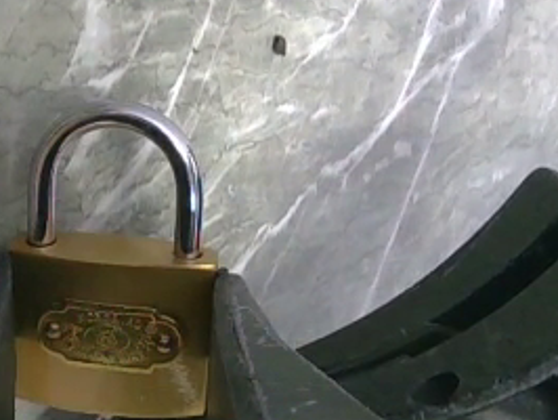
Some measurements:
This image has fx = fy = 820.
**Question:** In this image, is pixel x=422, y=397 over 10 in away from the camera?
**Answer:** No.

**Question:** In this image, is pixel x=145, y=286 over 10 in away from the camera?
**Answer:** No.

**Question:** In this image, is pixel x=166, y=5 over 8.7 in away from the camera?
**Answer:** No.

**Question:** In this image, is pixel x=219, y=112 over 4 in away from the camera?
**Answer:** Yes.

